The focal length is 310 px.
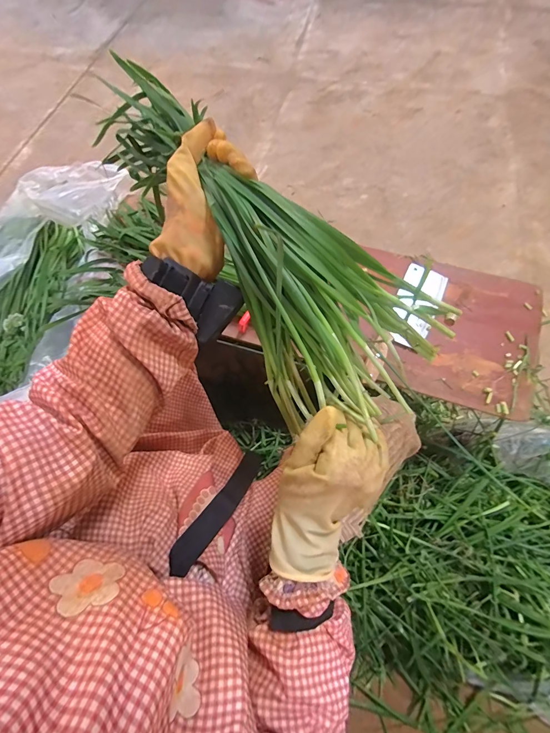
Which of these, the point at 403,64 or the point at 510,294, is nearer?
the point at 510,294

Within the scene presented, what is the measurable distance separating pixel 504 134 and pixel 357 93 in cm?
67.1

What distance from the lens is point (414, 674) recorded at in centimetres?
67.6

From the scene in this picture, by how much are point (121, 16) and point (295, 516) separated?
2.760 m

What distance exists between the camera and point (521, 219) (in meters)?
1.157

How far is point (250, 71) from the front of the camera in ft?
5.122

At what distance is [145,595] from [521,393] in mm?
634

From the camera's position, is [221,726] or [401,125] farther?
[401,125]

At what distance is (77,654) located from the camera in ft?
0.618

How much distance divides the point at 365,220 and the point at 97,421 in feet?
3.790

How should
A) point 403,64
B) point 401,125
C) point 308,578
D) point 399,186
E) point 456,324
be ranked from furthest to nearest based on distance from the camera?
point 403,64 > point 401,125 > point 399,186 > point 456,324 > point 308,578

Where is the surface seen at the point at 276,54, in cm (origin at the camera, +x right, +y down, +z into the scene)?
(0.7, -160.6, 161.0)

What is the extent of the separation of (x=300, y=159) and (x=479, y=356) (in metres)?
1.143

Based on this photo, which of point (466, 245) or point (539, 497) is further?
point (466, 245)

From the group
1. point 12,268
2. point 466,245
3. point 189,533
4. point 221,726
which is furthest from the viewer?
point 466,245

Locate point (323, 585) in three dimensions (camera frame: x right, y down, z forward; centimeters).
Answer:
(4.3, 19.8, 28.3)

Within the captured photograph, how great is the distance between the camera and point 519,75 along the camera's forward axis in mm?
1505

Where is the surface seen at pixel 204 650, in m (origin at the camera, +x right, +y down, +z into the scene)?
(-0.056, 0.226, 0.250)

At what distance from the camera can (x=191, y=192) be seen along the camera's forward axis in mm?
298

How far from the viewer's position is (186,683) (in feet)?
0.757

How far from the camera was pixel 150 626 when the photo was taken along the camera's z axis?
0.216m

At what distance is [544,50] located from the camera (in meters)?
1.604

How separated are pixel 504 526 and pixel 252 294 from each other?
0.651m
